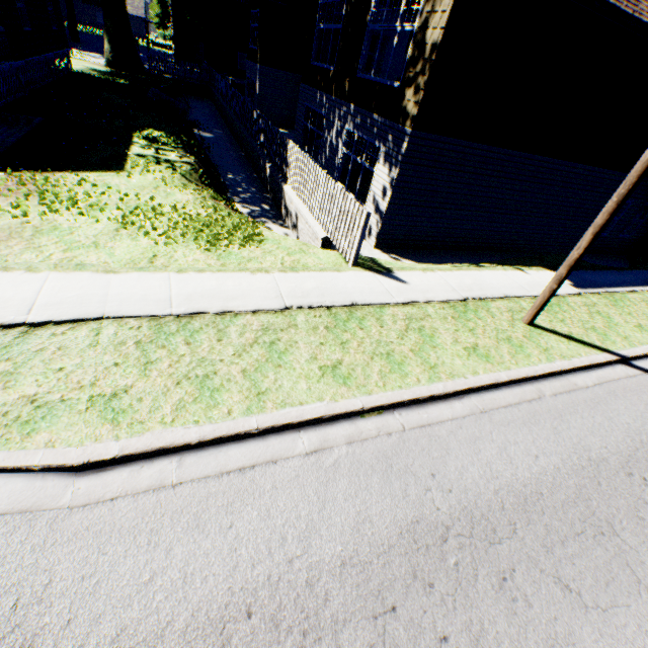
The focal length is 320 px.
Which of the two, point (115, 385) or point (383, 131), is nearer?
point (115, 385)

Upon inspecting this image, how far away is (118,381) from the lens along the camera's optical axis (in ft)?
12.2

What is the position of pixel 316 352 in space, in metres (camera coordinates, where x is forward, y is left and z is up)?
(4.74, 0.11, -0.42)

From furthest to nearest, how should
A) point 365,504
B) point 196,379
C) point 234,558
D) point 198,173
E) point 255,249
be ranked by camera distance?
point 198,173, point 255,249, point 196,379, point 365,504, point 234,558

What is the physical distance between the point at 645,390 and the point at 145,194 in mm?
11503

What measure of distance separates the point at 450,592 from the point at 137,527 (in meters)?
2.79

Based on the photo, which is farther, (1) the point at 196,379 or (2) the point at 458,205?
(2) the point at 458,205

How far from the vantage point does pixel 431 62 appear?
7840 millimetres

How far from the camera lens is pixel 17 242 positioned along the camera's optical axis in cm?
550

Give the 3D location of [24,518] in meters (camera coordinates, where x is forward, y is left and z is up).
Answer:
(2.66, 2.45, -1.60)

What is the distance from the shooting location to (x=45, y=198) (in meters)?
6.80

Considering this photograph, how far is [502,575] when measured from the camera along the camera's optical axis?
10.0 ft

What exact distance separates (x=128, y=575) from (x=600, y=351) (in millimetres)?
8148

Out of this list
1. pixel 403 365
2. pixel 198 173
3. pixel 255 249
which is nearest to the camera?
pixel 403 365

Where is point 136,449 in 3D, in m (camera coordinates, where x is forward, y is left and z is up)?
(3.17, 1.84, -1.22)

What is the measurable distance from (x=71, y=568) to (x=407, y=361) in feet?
14.1

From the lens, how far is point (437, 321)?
6.07 metres

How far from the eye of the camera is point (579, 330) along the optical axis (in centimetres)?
693

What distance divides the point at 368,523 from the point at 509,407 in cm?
297

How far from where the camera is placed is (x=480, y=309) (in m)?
6.77

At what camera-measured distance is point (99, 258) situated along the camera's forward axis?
562 cm

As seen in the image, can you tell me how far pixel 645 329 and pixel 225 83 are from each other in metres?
25.4

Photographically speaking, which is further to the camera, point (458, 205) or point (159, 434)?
point (458, 205)
